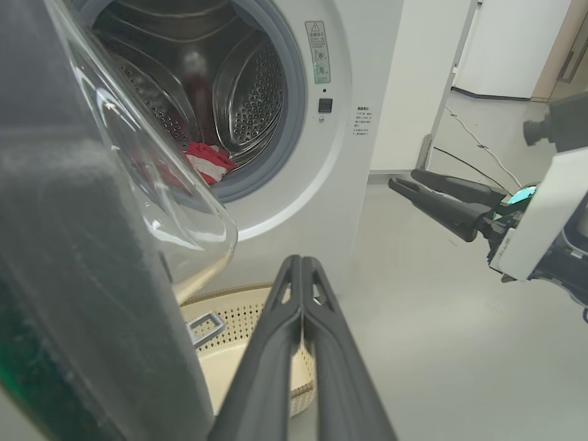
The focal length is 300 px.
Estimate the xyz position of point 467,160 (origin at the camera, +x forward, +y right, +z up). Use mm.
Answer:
(1551, 942, 321)

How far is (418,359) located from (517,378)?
0.208m

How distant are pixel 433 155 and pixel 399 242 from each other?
873 mm

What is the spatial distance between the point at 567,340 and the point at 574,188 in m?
0.786

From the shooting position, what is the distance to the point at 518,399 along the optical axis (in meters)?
0.546

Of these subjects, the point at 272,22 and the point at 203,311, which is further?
the point at 203,311

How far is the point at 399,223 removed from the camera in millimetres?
1010

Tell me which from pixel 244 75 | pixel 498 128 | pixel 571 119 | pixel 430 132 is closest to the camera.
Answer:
pixel 571 119

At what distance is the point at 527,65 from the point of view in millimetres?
2658

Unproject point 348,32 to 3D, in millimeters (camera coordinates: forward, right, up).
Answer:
(379, 72, 247)

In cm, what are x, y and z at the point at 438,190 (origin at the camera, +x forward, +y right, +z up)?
(24.4, 12.2, 2.4)

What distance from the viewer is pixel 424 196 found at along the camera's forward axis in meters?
0.220

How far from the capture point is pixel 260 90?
2.292 feet

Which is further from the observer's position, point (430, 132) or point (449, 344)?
point (430, 132)

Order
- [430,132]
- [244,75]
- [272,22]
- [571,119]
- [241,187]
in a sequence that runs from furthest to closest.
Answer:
[430,132], [244,75], [241,187], [272,22], [571,119]

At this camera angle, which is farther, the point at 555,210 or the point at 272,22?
the point at 272,22

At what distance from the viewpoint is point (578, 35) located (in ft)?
8.330

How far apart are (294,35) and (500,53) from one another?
318.2 cm

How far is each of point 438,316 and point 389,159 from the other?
0.694 metres

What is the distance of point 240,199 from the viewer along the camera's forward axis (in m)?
0.518

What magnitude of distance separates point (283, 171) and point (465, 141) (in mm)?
1731

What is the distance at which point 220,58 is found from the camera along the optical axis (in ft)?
2.229

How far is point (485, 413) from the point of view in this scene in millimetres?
525
